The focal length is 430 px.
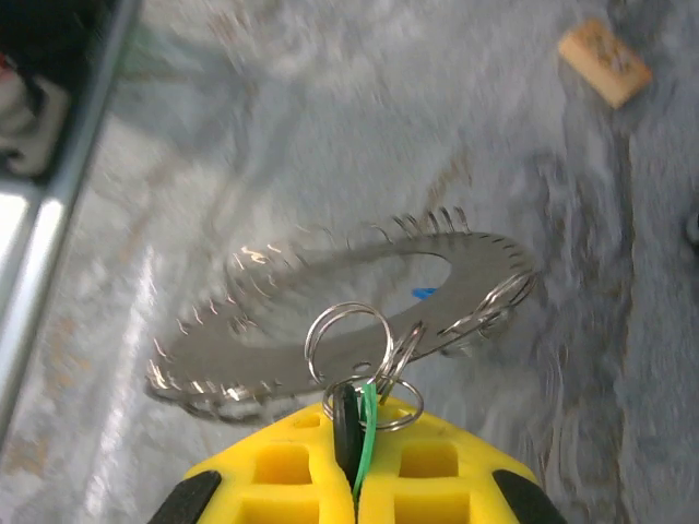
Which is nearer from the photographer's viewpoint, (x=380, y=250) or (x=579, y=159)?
(x=380, y=250)

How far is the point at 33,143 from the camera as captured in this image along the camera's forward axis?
23.1 centimetres

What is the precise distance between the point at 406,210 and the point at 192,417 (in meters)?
0.16

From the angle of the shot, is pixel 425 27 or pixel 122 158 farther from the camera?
pixel 425 27

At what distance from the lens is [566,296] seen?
0.25 m

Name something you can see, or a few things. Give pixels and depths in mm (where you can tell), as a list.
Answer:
- green key (368, 424): 75 mm
- keyring (390, 347)

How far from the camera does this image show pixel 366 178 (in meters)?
0.26

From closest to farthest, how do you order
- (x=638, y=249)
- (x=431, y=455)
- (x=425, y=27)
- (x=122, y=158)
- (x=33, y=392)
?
(x=431, y=455)
(x=33, y=392)
(x=122, y=158)
(x=638, y=249)
(x=425, y=27)

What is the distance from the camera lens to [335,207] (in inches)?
9.72

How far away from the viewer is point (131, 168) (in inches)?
9.41

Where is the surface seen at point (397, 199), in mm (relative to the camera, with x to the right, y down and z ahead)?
(27, -37, 253)

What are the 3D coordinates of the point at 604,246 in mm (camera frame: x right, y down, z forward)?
(156, -10, 260)

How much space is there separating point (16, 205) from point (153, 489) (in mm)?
164

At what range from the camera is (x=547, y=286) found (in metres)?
0.25

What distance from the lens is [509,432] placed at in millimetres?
220

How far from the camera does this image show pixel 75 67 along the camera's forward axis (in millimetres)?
249

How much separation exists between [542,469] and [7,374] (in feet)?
0.88

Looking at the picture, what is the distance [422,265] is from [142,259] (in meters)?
0.15
